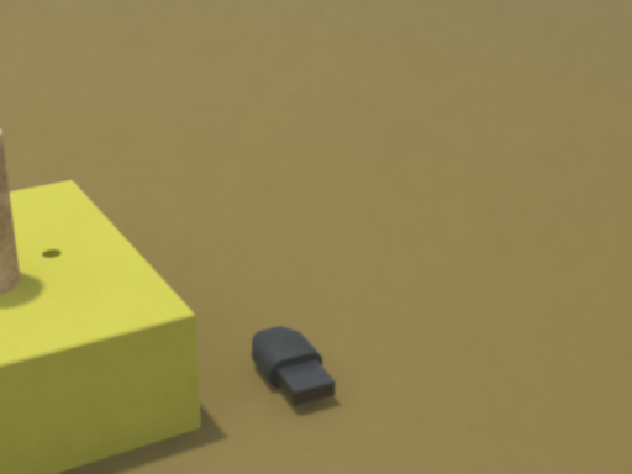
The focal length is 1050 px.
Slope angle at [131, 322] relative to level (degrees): 1°
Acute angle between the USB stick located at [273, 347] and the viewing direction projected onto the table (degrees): 25°
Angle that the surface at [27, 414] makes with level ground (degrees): 90°
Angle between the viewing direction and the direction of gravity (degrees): 64°
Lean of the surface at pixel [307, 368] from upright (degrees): 89°
